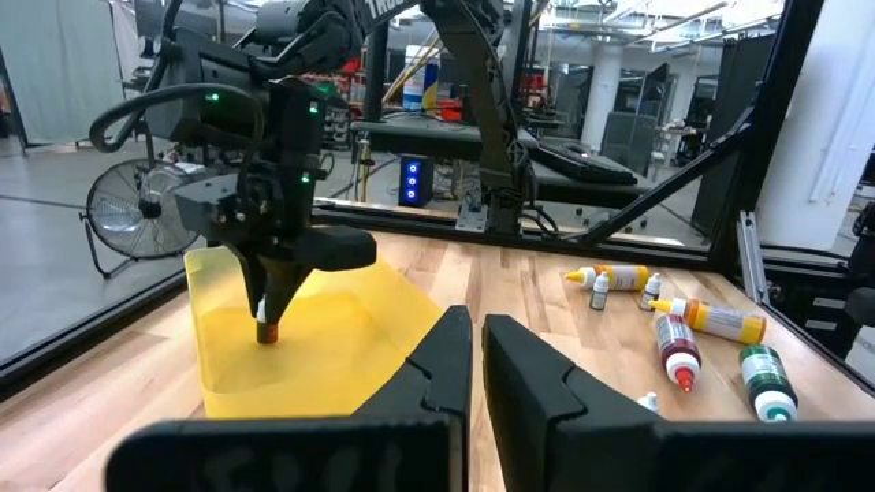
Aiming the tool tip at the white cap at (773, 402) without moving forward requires 28.5 centimeters right and 20.5 centimeters down.
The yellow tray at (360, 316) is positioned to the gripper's left.
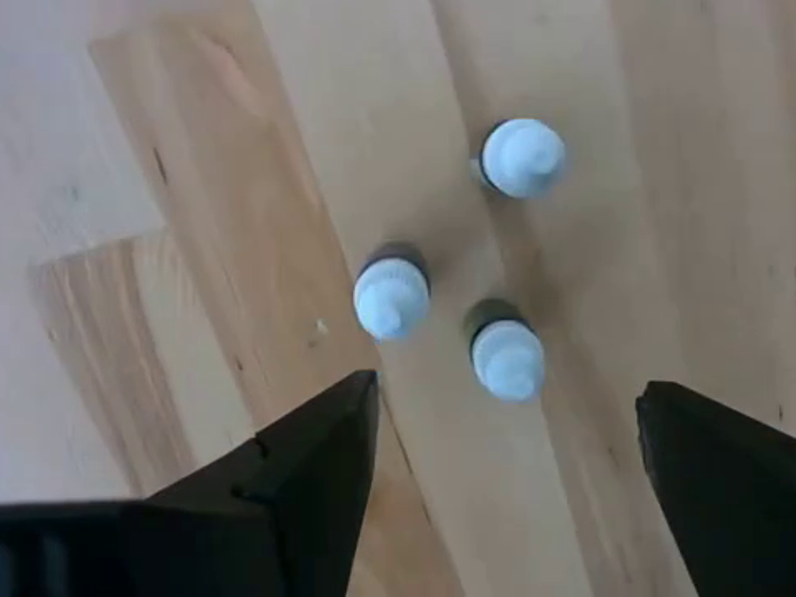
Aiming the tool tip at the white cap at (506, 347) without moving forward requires 0.1 centimeters left and 0.2 centimeters up.
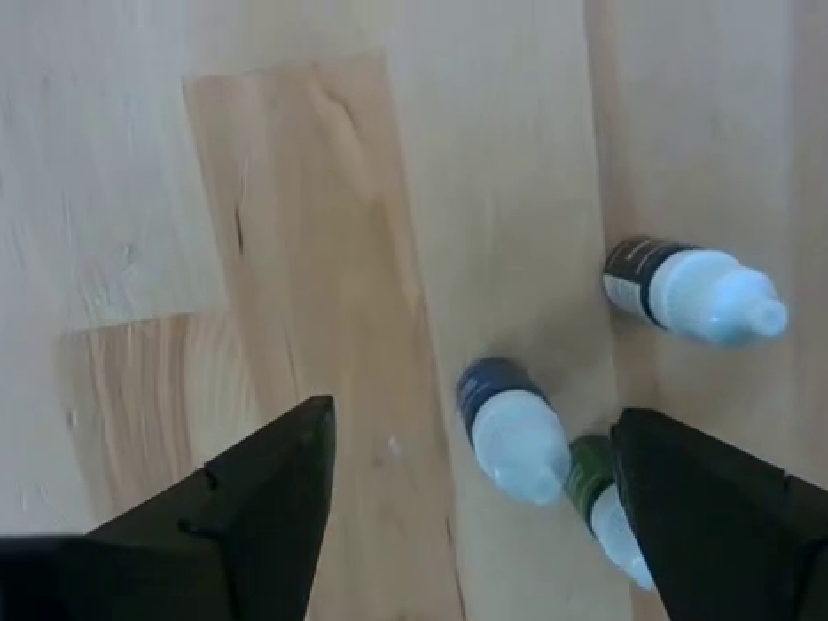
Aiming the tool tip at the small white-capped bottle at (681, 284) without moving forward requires 3.6 centimeters right and 2.6 centimeters up.
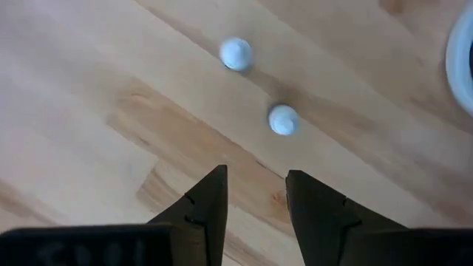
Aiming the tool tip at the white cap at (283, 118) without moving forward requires 1.5 centimeters right and 1.8 centimeters up.
